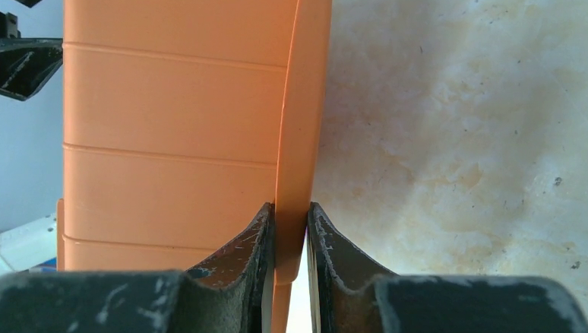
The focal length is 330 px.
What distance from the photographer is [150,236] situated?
168 millimetres

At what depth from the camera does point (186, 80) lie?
153mm

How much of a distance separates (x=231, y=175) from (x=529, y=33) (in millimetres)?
246

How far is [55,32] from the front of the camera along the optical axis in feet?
2.087

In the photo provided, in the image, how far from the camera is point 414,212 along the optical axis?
0.297m

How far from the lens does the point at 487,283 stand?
34 mm

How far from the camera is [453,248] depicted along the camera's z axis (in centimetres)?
27.0

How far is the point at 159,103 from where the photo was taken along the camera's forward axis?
15.5 cm

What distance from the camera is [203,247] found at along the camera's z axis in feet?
0.559

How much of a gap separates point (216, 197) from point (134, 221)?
0.043m

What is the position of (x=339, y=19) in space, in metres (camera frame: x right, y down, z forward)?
(0.051, -0.167, 0.369)

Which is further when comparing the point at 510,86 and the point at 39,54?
the point at 39,54

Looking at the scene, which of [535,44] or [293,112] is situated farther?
[535,44]

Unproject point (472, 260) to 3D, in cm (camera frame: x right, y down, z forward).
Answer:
(14.3, 7.6, 25.9)

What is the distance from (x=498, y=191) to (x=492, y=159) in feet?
0.085

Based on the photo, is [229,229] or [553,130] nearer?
[229,229]

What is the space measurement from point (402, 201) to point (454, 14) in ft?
0.565

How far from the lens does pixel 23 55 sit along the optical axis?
30.2cm

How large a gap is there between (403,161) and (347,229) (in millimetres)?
95

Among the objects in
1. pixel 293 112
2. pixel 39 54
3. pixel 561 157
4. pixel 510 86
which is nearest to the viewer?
pixel 293 112

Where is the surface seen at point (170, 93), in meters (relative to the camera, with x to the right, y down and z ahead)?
(-0.057, -0.034, 0.154)

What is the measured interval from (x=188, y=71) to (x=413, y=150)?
220mm

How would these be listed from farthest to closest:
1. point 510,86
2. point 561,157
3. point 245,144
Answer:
1. point 510,86
2. point 561,157
3. point 245,144
